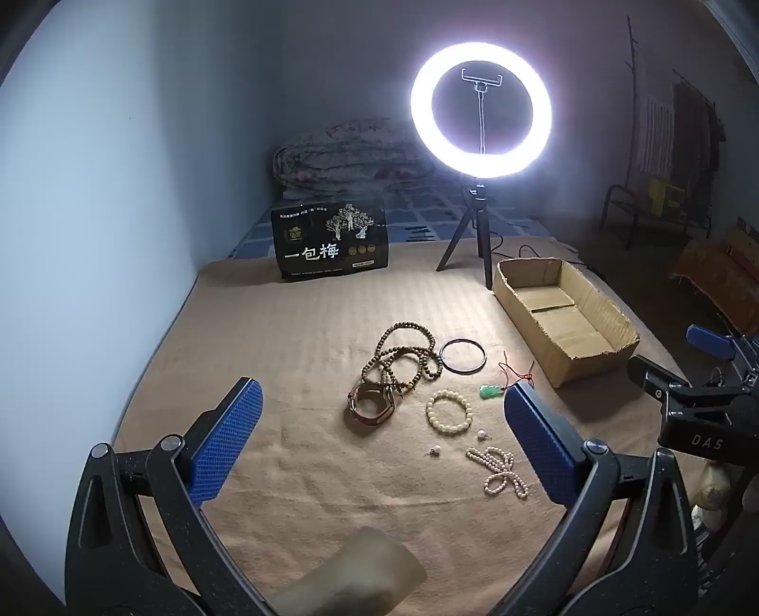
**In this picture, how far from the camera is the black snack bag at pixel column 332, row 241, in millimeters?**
About 584mm from the camera.

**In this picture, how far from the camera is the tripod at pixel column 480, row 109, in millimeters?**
About 408mm from the camera.

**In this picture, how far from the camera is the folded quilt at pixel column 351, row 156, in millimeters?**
About 1129mm from the camera.

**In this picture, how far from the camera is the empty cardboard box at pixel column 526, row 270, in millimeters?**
About 516mm from the camera.

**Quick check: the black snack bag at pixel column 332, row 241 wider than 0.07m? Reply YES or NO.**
YES.

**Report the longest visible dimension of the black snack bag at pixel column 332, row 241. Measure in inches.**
close to 9.3in

